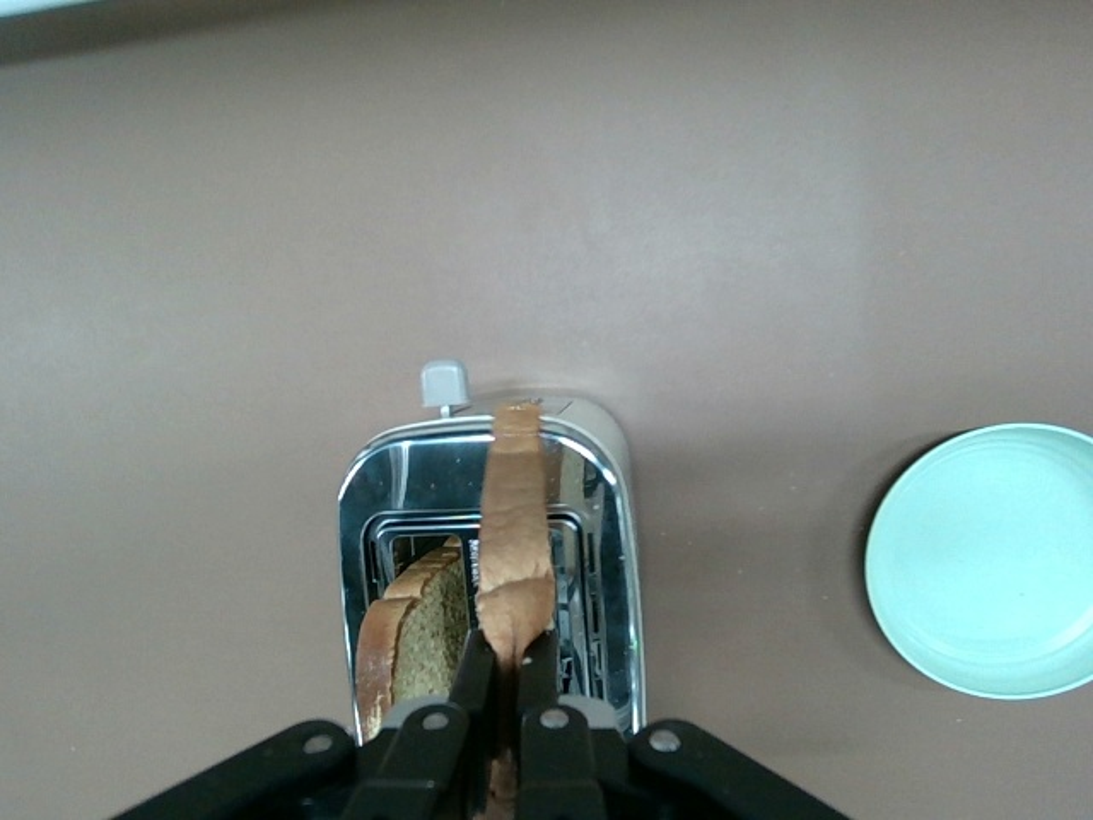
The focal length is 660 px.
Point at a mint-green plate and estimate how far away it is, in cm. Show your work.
Location: (981, 537)
Edges: (979, 429), (979, 694)
Size in pixels = 694 - 429 = 265 px
Physical size ~ 19.3 cm
Depth = focal length * physical size / size in pixels = 660 * 19.3 / 265 = 48.1 cm
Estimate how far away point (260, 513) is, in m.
0.537
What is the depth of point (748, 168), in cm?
46.9
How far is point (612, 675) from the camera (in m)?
0.336
